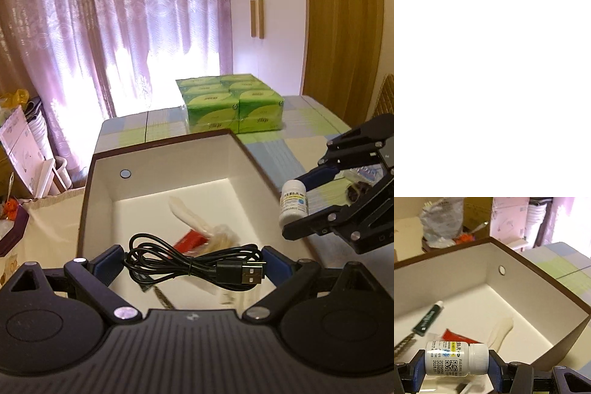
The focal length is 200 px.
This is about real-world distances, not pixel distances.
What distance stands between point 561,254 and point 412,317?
47.2 cm

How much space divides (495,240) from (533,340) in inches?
7.46

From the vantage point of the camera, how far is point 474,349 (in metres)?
0.12

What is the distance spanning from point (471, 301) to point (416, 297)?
0.11 m

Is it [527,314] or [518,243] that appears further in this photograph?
[518,243]

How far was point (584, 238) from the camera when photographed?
1.38 m

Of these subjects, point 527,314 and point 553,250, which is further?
point 553,250

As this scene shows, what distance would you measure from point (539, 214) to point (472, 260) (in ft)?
4.04

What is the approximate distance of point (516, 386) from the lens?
3.00 inches

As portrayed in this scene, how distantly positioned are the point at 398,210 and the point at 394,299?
137.7cm

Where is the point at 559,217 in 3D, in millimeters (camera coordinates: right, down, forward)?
(540, -601, 1455)

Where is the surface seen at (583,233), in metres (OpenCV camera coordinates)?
(0.697, -0.456, 1.363)

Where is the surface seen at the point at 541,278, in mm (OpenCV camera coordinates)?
(78, -26, 313)

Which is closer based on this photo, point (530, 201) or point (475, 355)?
point (475, 355)

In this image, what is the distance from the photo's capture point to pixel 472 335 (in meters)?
0.33

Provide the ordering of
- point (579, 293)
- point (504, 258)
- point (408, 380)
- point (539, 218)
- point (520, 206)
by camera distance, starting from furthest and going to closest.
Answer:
point (539, 218) > point (520, 206) > point (579, 293) > point (504, 258) > point (408, 380)

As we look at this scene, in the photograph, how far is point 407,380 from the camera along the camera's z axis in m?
0.08

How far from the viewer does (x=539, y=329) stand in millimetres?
353

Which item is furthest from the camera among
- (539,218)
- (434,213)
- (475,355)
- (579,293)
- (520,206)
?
(539,218)

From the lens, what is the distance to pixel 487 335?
0.34 metres

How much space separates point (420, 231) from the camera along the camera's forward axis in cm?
127.2

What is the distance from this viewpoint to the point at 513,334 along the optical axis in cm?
34.6

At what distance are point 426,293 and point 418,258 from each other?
7.4cm
